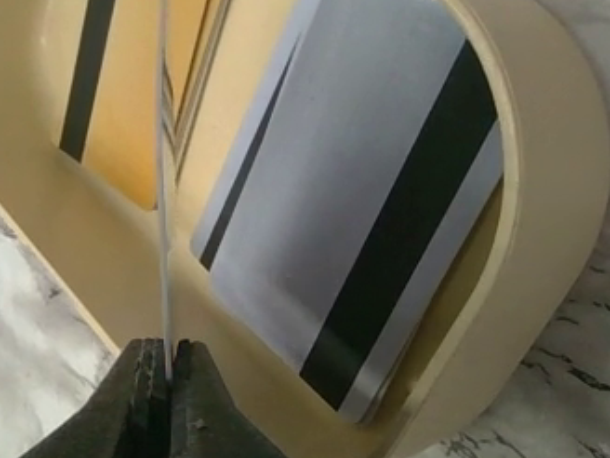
* **distance camera to the spot at [609, 453]:** 6.0 inches
* **measured depth of the spot at [577, 209]:** 5.2 inches
* **depth to the spot at [352, 168]:** 6.8 inches
* **depth to the spot at [530, 384]:** 6.4 inches
* **the spot at [10, 414] depth beyond the spot at [38, 38]:** 2.0 inches
* **the spot at [597, 229] camera depth:** 5.6 inches
* **Euclidean distance the spot at [530, 384] to the spot at [597, 229]:** 1.4 inches
